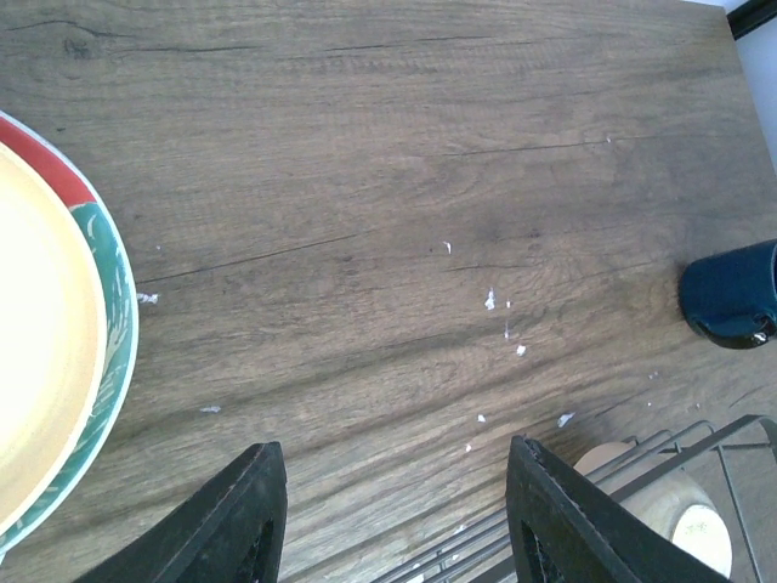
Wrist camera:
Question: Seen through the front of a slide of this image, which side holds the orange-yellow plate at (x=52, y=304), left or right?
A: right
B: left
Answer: B

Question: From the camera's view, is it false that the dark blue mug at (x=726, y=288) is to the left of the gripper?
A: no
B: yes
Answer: B

